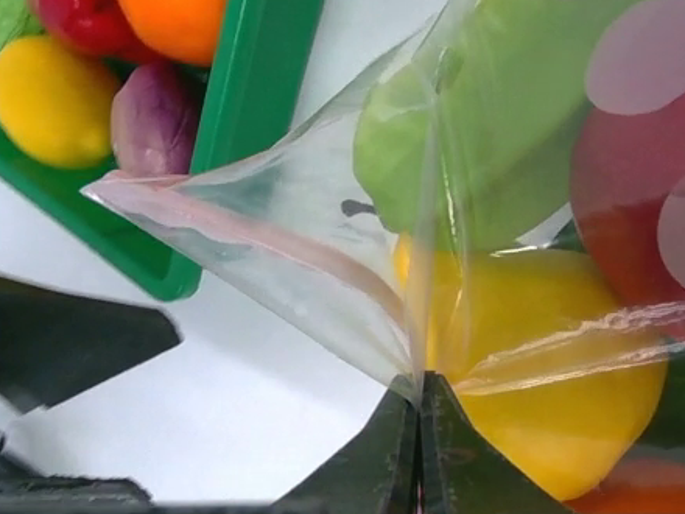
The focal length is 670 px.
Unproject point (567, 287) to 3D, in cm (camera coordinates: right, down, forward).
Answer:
(6.1, 0.8, 17.5)

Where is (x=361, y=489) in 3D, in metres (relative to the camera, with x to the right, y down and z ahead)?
(0.002, 0.029, 0.081)

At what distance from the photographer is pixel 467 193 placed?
7.31 inches

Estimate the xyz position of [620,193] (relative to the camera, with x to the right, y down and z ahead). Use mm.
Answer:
(74, -17, 173)

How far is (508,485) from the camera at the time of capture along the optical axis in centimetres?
8.0

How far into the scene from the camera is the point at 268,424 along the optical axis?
0.394 m

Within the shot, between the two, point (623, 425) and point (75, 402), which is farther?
point (75, 402)

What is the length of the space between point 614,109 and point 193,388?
326 mm

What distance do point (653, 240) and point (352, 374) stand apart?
0.686 feet

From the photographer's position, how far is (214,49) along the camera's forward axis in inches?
11.81

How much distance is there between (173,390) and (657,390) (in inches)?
13.46

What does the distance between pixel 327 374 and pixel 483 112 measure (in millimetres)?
203

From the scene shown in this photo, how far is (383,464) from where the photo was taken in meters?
0.089

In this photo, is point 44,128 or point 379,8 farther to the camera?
point 44,128

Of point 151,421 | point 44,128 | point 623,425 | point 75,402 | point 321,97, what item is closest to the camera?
point 623,425

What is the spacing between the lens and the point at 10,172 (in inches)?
15.72

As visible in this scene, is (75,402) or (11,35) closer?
(11,35)

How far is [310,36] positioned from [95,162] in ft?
0.487

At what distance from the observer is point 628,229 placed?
171 mm

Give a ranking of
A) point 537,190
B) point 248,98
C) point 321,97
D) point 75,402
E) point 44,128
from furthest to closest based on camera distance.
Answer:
point 75,402 > point 44,128 > point 321,97 > point 248,98 > point 537,190

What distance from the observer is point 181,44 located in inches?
11.85

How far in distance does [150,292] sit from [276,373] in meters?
0.086

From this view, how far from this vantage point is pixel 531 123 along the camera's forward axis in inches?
7.42
